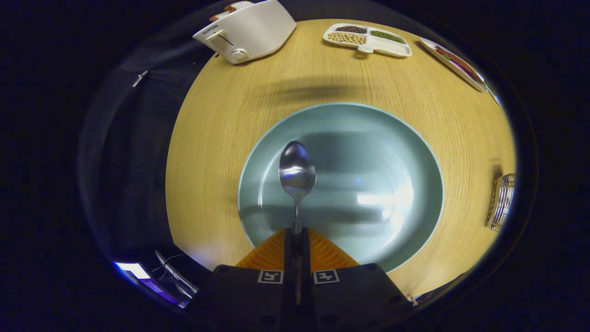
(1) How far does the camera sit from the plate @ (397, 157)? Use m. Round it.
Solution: 0.12 meters.
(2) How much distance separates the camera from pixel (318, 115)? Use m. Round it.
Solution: 0.14 meters.
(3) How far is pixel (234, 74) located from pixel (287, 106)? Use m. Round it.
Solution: Close to 0.19 meters.
